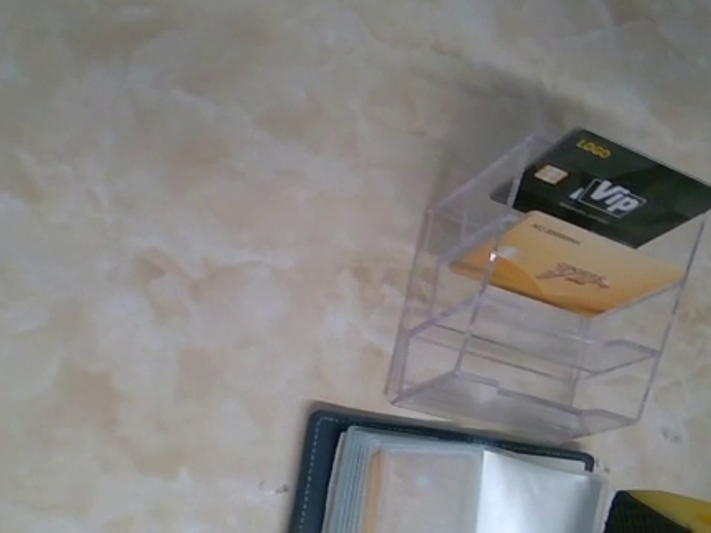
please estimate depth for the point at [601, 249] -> I'd estimate 280 millimeters.
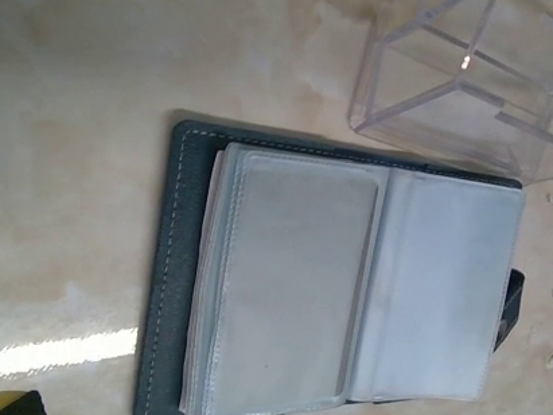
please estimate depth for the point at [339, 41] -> I'd estimate 186 millimeters.
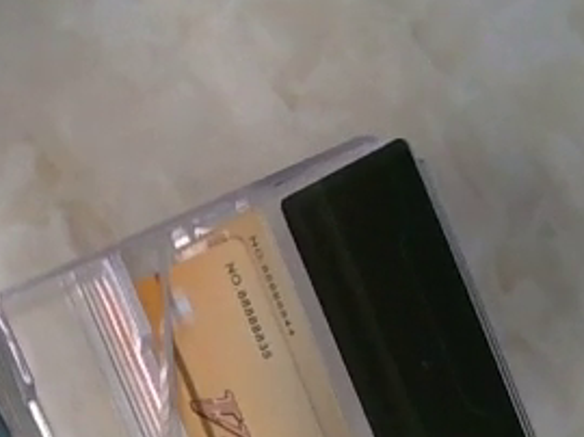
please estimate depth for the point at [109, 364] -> I'd estimate 249 millimeters.
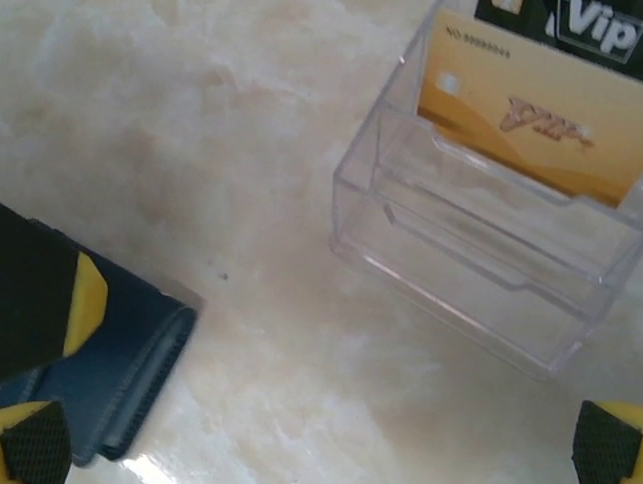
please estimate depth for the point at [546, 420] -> I'd estimate 197 millimeters.
